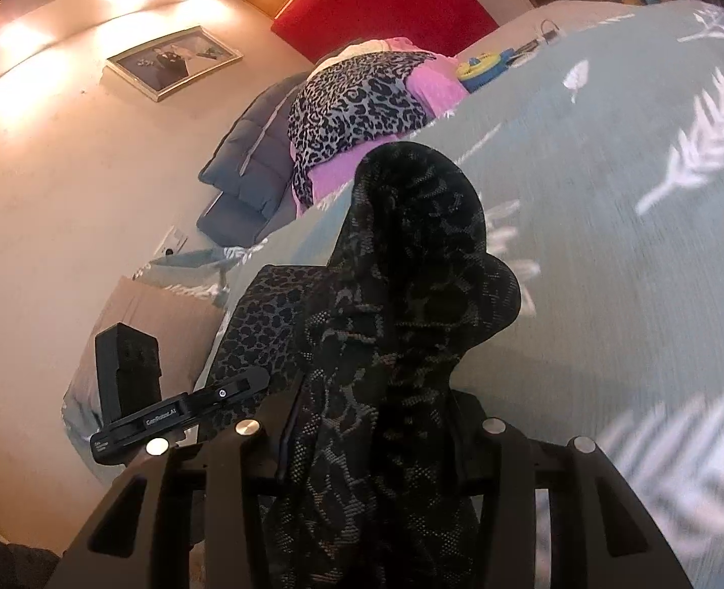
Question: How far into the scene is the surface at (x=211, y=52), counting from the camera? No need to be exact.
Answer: 172 cm

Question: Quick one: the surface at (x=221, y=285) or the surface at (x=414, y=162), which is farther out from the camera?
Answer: the surface at (x=221, y=285)

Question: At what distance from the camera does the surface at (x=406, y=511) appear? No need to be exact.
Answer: 7 cm

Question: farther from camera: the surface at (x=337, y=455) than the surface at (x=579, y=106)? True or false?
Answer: false

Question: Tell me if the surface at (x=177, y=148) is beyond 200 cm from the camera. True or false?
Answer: false

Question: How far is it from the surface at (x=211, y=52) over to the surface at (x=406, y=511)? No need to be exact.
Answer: 287 cm

